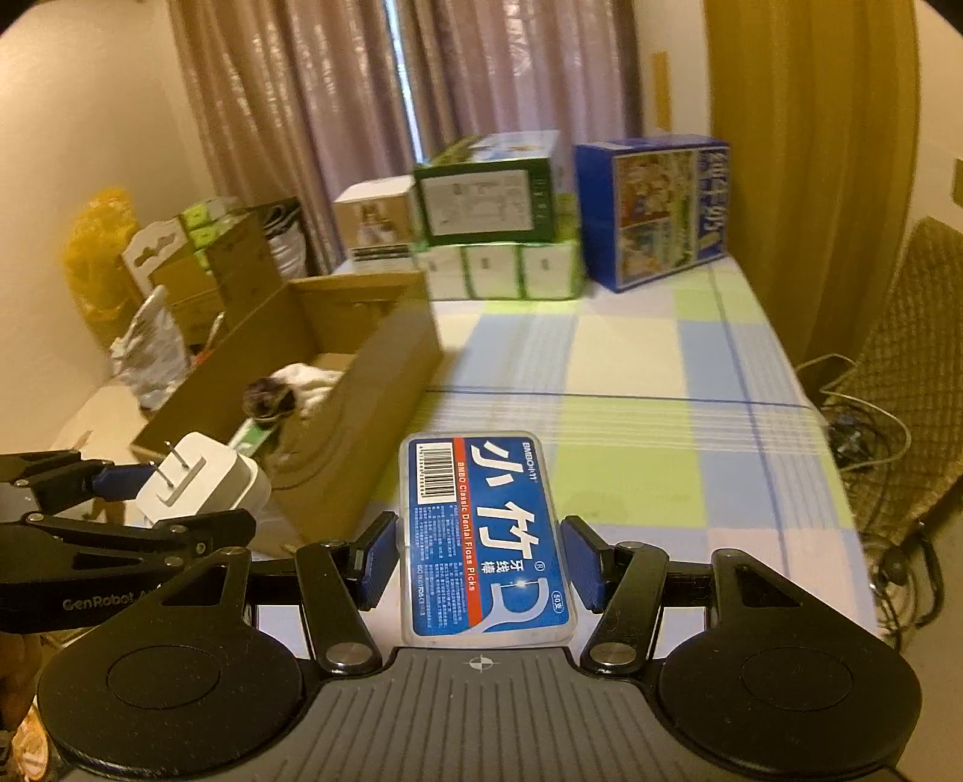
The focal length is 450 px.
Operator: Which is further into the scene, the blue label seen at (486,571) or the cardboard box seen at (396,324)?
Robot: the cardboard box
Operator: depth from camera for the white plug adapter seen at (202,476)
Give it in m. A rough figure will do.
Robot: approximately 0.19 m
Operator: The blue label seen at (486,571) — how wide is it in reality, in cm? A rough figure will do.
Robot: approximately 4 cm
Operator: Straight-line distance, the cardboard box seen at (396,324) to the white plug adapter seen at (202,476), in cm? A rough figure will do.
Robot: approximately 31 cm
